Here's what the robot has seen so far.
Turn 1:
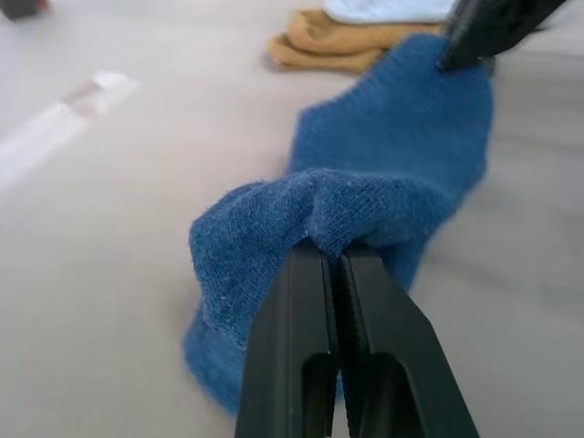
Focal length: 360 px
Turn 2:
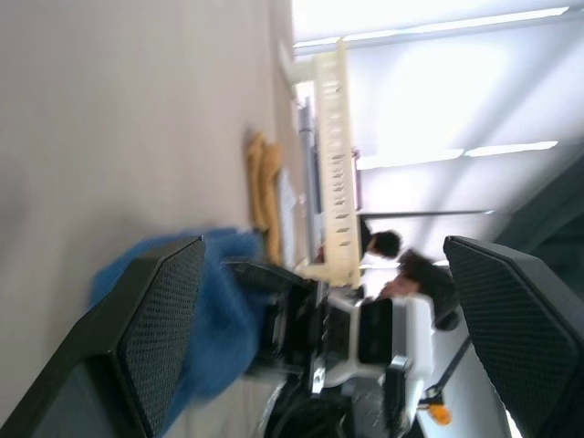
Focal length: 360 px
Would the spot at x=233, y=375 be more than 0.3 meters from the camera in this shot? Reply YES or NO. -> NO.
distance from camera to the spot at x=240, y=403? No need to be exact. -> 0.28 meters.
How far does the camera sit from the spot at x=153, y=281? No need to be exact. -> 0.07 meters.
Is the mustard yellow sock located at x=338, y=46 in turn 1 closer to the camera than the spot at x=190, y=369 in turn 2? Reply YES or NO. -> NO.
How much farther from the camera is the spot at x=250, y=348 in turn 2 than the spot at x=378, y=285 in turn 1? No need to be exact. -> 0.12 meters.
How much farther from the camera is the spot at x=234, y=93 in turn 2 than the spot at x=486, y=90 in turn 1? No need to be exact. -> 0.16 meters.
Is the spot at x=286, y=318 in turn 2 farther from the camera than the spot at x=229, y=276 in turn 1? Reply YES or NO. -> YES.
